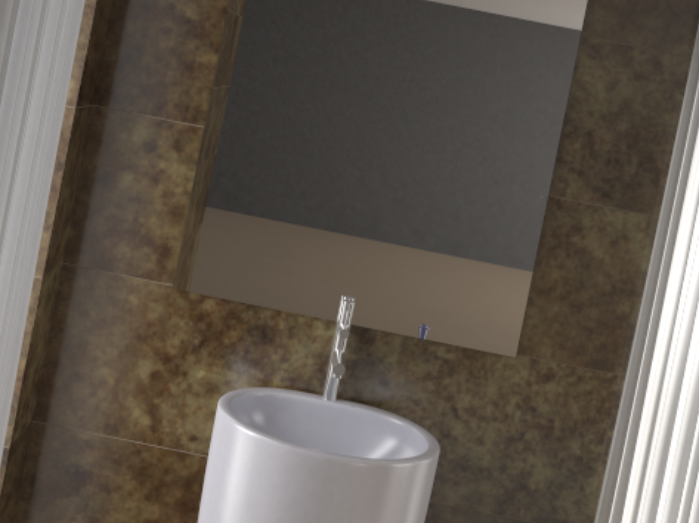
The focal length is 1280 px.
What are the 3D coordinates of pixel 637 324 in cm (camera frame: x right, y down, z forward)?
(62, 13, 284)

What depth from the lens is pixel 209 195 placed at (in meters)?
2.80

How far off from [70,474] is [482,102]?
1228 millimetres

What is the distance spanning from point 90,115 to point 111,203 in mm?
198

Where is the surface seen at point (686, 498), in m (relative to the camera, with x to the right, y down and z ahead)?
(0.73, 0.50, 2.89)

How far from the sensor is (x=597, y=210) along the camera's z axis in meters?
2.83

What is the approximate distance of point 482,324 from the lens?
286 cm

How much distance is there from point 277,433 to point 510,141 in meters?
0.81

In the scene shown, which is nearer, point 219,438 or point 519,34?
point 219,438

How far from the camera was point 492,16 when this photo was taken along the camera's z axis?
2753 millimetres

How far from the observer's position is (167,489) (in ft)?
9.54

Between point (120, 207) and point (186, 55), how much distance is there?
1.20 feet

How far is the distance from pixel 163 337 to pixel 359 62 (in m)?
0.75

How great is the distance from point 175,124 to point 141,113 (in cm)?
8

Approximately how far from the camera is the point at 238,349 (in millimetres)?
2864

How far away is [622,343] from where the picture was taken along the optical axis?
2872 mm

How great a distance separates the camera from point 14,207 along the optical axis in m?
2.07

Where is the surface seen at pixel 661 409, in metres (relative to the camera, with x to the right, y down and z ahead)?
(0.68, 0.32, 2.89)

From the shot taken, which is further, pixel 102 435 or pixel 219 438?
pixel 102 435

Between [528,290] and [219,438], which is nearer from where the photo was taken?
[219,438]

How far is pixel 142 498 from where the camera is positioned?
2909 mm
